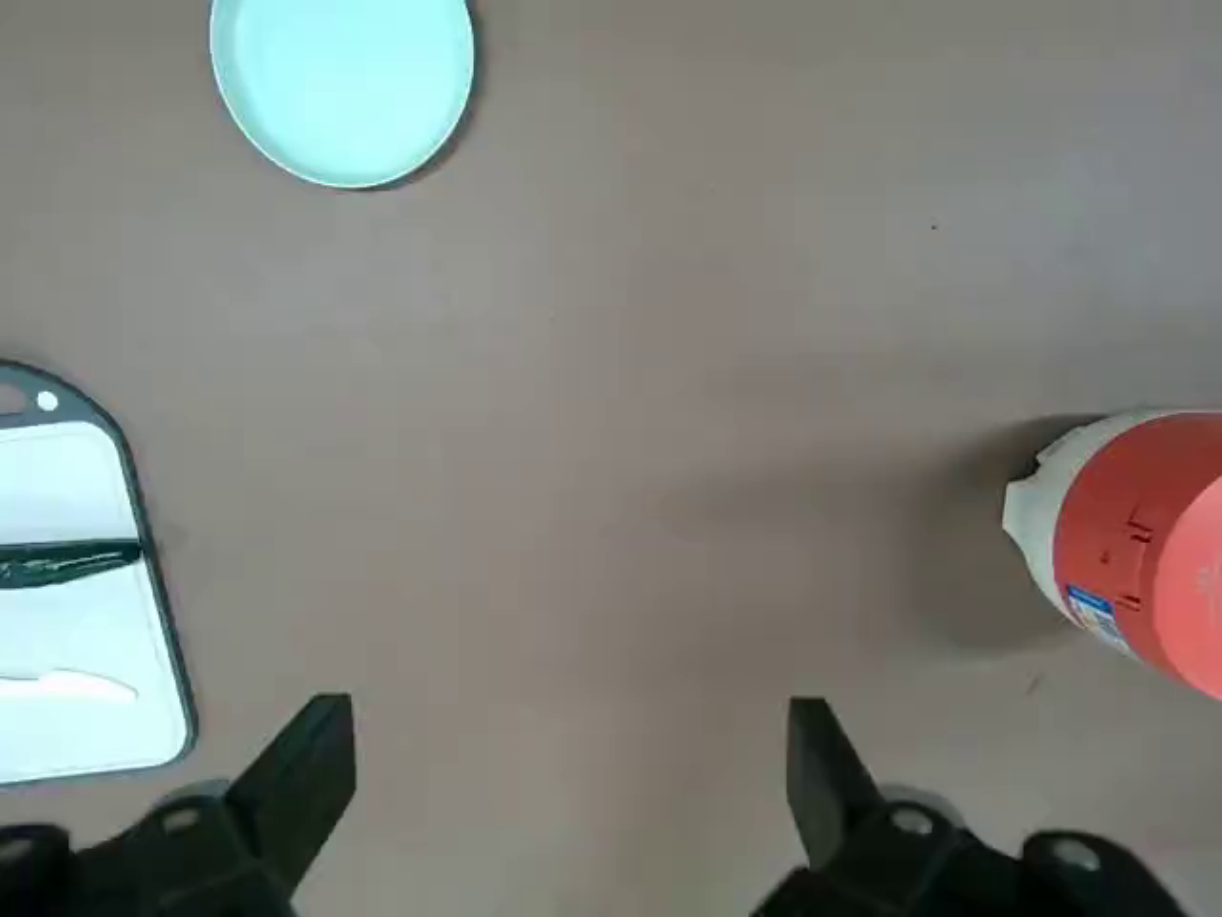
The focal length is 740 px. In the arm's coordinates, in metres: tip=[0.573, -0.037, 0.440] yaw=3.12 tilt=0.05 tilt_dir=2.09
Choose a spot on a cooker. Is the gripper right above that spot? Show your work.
Cooker: pixel (1135, 556)
Spot straight below the gripper: (599, 444)
Gap right in the picture ≈ 0.323 m
Gap up in the picture ≈ -0.052 m
Picture right, in the arm's axes = (cos(yaw), sin(yaw)) = (cos(3.12), sin(3.12)) = (-1.000, 0.022)
Picture up, in the arm's axes = (-sin(yaw), cos(yaw)) = (-0.022, -1.000)
Move = gap right · picture right + gap up · picture up = 0.323 · (-1.000, 0.022) + (-0.052) · (-0.022, -1.000) = (-0.322, 0.059) m
Goal = tip + move = (0.573, -0.037) + (-0.322, 0.059) = (0.251, 0.022) m
Distance to move = √((-0.322)² + 0.059²) = 0.327 m
Lined up (within 0.02 m)? 0.327 ≥ 0.02, so no
